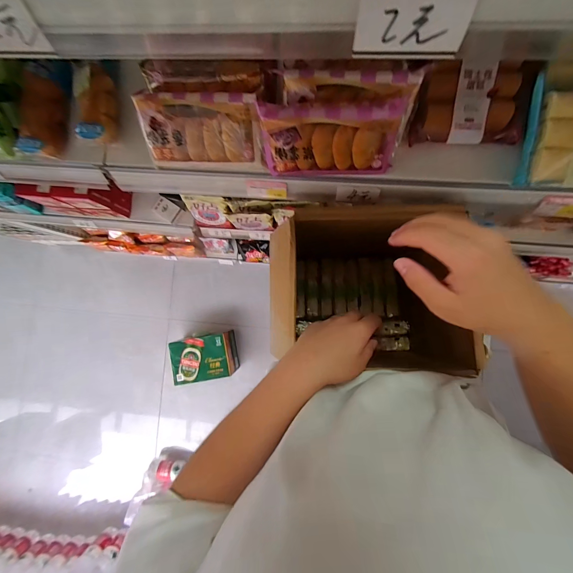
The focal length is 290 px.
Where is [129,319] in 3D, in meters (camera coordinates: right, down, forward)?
(-1.017, 0.211, 1.854)

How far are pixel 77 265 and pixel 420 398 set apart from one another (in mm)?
1840

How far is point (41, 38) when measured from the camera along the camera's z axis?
211 millimetres

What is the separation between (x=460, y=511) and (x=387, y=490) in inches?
1.83

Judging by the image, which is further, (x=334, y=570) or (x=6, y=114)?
(x=6, y=114)

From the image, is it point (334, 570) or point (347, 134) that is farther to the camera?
point (347, 134)

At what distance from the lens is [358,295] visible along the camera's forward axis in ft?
2.317

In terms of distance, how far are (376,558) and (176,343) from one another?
1.297 meters

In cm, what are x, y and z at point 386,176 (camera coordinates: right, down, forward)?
(15.4, -17.0, 44.3)

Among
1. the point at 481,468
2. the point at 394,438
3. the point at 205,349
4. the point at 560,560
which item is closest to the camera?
the point at 560,560

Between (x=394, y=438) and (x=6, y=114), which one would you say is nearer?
(x=394, y=438)

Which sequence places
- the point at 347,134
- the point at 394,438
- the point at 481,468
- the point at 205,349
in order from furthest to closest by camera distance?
the point at 205,349
the point at 347,134
the point at 394,438
the point at 481,468

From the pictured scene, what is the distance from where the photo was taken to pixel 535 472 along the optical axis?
0.667 feet

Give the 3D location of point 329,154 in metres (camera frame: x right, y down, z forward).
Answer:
(0.062, -0.195, 0.423)

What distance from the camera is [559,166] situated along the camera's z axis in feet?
1.272

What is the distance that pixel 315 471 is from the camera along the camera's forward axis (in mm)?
225

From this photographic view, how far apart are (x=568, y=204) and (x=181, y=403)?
1608 millimetres

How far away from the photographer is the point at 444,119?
1.351 feet

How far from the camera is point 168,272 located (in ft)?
6.037

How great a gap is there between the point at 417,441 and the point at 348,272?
1.652ft

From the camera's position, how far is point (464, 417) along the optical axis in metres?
0.269

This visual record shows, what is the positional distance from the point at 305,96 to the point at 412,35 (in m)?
0.230

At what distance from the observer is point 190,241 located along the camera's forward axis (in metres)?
1.269
